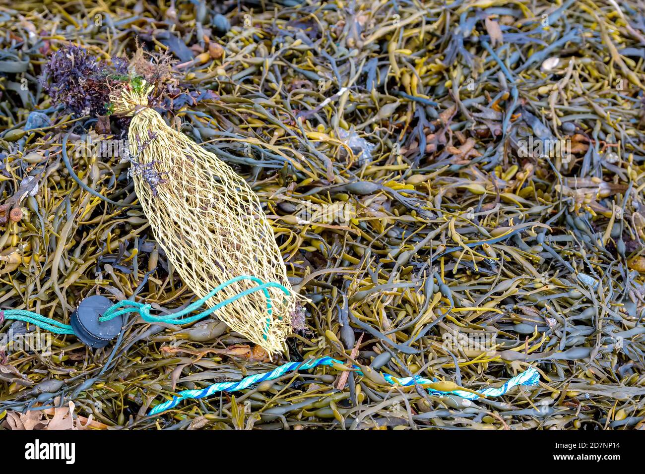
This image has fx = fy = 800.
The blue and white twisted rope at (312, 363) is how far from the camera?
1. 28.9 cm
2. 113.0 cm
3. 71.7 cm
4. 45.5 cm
3

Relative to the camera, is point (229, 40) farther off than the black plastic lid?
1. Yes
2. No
1

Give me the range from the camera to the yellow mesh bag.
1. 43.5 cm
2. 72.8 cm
2

